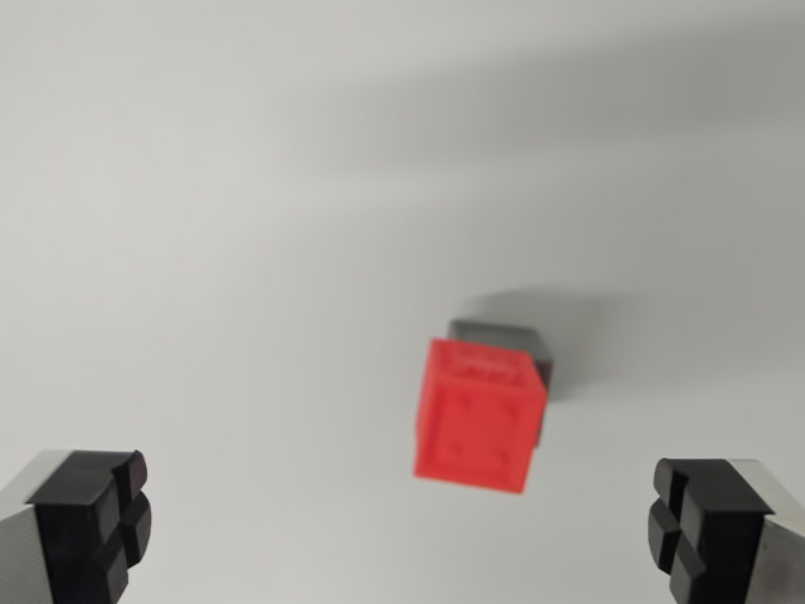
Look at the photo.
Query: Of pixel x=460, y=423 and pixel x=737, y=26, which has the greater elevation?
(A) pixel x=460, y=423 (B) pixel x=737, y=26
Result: (A)
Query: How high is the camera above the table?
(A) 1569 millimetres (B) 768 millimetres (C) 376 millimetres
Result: (C)
